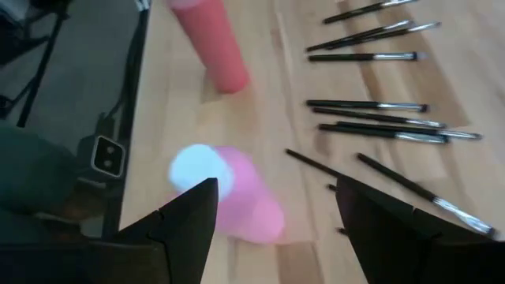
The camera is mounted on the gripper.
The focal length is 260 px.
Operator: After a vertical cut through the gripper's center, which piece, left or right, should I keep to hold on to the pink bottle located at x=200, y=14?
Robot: left
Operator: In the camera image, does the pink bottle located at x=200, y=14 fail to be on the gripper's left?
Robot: no
